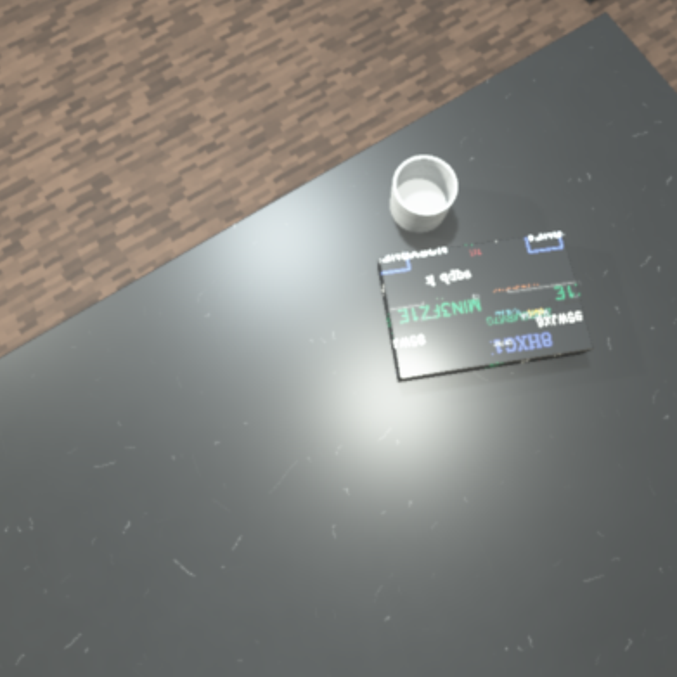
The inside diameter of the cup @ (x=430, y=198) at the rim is 0.055 m.
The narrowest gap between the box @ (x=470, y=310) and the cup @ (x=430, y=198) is 0.027 m.
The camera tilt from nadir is 11°.
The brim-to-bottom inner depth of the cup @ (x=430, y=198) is 0.044 m.
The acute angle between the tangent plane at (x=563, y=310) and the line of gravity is 90°.
